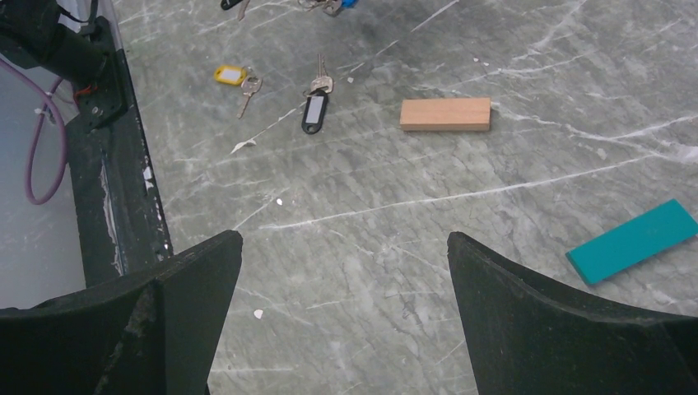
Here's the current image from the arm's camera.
Prompt: Which way should the gripper move sideways to get away from the yellow-tagged key located at (229, 74), left or right?
Response: Right

Prompt: Hey, if someone wanted to slide the teal block located at (665, 225) so it lines up with the gripper, would they push it right or left in the photo?
Response: Left

Prompt: Which side of the teal block located at (665, 225) is the black-tagged key located at (318, 98) on in the image, left or right?
Response: Left

Prompt: Hey, if I nudge the gripper 1 in forward, are the fingertips going to end up short of the teal block located at (665, 225)?
Response: Yes

Prompt: Relative to where the teal block located at (665, 225) is in the frame, is the yellow-tagged key located at (229, 74) up or down?
Response: Up

Prompt: Is it true that advancing the gripper 6.3 in would make its fingertips overshoot the yellow-tagged key located at (229, 74)?
Response: No

Prompt: Would carrying the teal block located at (665, 225) to the black-tagged key located at (318, 98) move it farther from the camera or closer to the camera?
Response: Farther

